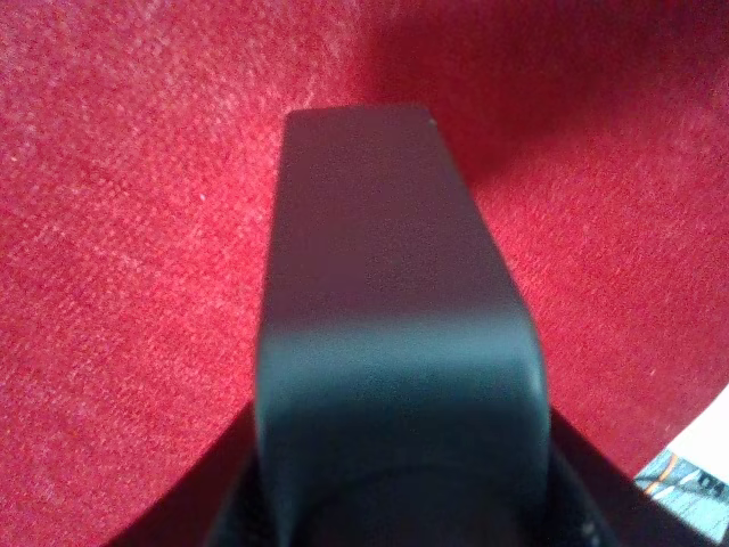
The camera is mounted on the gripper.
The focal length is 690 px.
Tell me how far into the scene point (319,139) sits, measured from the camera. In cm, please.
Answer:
Approximately 14.5 cm.
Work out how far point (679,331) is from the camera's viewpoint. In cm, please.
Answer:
Approximately 26.3 cm.
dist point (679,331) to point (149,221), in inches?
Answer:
Approximately 7.7 in.
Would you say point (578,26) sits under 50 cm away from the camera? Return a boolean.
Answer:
True
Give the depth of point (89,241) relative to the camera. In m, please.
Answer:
Approximately 0.230 m.
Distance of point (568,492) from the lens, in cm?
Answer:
Approximately 9.2 cm.
